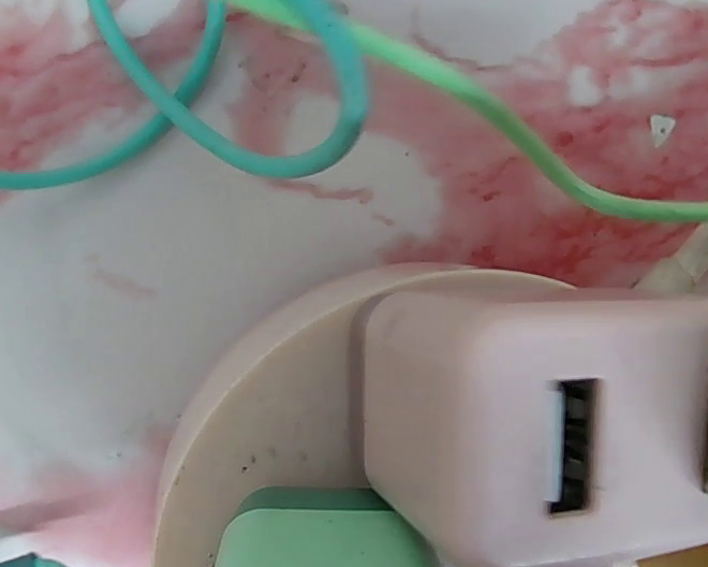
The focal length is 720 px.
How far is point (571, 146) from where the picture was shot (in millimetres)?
138

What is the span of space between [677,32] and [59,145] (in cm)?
13.1

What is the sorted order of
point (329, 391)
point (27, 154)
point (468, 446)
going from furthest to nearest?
point (27, 154)
point (329, 391)
point (468, 446)

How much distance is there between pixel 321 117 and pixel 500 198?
38 mm

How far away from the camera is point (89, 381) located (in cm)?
13.7

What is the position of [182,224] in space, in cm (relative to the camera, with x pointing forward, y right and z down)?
(13.5, -3.2, -1.1)

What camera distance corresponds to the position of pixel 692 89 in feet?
0.46

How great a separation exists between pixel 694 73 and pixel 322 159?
0.272 ft

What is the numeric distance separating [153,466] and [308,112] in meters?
0.08

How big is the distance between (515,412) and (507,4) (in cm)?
10.4

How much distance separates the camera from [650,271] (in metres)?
0.14

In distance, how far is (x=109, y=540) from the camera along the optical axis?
0.14 meters

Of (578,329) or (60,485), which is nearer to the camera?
(578,329)

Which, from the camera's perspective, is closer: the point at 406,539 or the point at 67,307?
the point at 406,539

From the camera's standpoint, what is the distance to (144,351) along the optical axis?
13.7 cm

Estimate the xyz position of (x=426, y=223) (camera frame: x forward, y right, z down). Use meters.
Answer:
(0.138, 0.014, -0.011)

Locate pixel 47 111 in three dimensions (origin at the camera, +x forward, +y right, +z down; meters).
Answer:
(0.132, -0.060, -0.034)

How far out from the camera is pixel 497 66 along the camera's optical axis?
0.447ft

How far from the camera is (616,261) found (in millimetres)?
141

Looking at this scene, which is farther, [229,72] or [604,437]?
[229,72]

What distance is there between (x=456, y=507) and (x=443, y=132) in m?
0.09

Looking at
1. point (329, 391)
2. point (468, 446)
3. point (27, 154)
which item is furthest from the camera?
point (27, 154)

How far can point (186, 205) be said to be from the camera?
0.14 meters
